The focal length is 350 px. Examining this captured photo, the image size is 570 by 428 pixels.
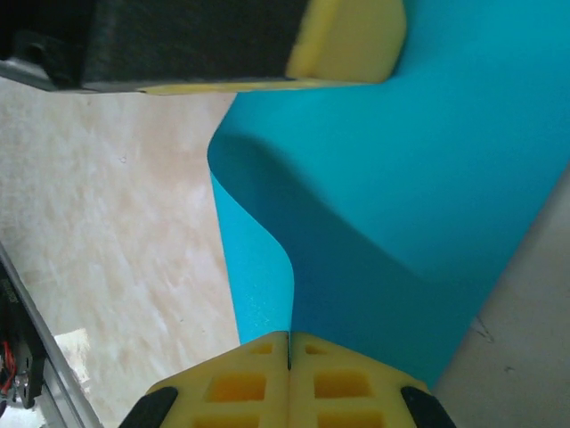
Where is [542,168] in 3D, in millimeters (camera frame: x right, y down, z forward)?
(54, -10, 73)

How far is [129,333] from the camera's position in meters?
0.198

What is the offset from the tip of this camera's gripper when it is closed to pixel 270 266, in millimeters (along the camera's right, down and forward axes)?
(-6, -19, 22)

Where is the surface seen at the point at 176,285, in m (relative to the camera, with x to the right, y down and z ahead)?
(-0.051, 0.032, 0.164)

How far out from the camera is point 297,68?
6.4 centimetres

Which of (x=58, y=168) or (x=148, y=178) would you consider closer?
(x=148, y=178)

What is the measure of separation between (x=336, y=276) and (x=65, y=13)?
88mm

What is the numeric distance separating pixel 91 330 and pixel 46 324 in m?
0.095

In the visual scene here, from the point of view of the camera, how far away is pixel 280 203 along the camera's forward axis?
114mm

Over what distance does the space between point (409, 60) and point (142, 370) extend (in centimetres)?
19.5

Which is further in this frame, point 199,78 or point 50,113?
point 50,113

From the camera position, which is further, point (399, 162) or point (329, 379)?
point (399, 162)

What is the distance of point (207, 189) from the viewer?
0.477 ft

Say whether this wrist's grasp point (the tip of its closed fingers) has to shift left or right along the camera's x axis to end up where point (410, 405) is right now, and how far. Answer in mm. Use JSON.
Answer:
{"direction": "right", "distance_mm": 20}

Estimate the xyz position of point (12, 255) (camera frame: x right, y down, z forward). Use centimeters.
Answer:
(-27.9, 3.8, 35.5)

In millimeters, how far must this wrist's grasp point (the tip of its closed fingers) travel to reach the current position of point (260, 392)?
25

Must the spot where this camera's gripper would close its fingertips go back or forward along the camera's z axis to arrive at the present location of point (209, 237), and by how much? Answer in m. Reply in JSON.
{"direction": "forward", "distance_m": 0.053}

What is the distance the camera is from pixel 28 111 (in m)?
0.298

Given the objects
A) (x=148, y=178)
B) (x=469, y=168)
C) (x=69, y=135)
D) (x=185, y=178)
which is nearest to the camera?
(x=469, y=168)

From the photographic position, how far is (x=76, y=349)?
254 millimetres

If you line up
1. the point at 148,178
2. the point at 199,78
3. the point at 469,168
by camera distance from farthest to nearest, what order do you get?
the point at 148,178 > the point at 469,168 > the point at 199,78

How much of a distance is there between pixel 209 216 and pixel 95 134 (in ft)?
0.393

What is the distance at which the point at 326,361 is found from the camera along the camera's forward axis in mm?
73

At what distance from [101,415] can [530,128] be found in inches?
10.97

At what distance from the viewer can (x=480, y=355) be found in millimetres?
83

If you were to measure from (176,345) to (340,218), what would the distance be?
11.2 centimetres

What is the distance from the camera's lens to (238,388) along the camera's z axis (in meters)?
0.071
